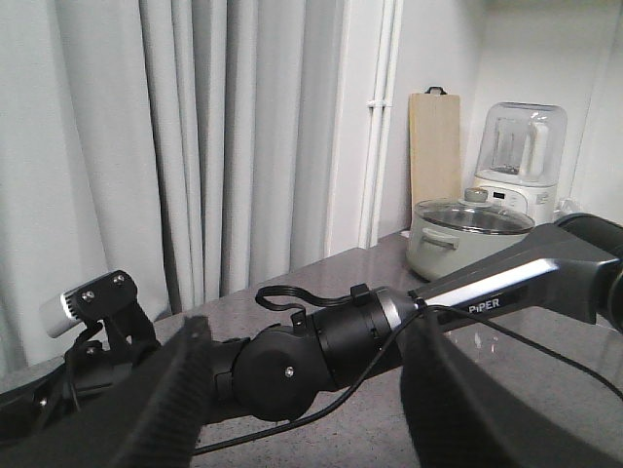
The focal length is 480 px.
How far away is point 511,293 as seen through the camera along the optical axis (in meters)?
0.33

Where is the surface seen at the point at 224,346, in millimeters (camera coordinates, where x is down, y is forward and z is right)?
(93, 341, -62)

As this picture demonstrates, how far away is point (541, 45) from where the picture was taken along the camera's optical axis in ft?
4.37

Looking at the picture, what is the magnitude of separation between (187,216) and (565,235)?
584mm

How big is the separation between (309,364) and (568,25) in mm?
1323

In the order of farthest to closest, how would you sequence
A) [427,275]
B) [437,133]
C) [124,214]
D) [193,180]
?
1. [437,133]
2. [427,275]
3. [193,180]
4. [124,214]

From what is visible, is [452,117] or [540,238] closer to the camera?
[540,238]

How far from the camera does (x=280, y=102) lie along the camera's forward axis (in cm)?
88.2

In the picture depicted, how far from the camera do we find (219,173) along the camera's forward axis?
0.83 meters

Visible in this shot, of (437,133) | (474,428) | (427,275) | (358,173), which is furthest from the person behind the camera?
(437,133)

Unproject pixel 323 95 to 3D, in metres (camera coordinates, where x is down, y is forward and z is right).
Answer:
(-0.244, 0.981, 0.024)

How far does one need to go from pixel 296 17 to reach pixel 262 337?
67.0cm

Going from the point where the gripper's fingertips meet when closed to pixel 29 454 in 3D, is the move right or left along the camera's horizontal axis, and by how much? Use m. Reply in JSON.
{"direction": "left", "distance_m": 0.035}

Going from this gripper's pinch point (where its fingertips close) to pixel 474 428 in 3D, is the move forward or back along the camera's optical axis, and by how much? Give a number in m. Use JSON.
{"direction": "back", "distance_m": 0.041}

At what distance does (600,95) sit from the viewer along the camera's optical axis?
4.105 feet

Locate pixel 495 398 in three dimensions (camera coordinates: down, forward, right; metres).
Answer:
(0.031, 0.081, 0.031)

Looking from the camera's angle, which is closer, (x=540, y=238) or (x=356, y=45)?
(x=540, y=238)

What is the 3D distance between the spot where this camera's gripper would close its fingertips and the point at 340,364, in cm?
21.2

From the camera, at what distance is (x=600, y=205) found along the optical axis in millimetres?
1291

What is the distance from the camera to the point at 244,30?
2.561 ft

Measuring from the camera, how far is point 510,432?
2.79 inches

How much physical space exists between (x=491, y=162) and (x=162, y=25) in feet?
3.29

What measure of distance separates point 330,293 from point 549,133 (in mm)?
738

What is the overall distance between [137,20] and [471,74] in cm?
105.0

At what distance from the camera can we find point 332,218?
3.589ft

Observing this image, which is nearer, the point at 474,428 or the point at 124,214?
the point at 474,428

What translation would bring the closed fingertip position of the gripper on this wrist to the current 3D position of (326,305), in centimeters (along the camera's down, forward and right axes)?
(3.4, 23.7, 1.1)
